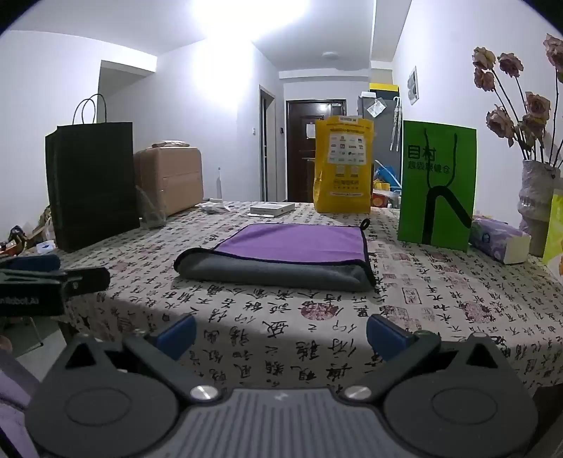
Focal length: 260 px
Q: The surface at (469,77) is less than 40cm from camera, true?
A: No
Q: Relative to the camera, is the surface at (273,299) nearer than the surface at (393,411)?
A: No
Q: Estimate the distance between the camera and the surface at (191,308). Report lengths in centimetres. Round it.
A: 31cm
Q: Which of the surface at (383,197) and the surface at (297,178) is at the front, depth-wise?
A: The surface at (383,197)
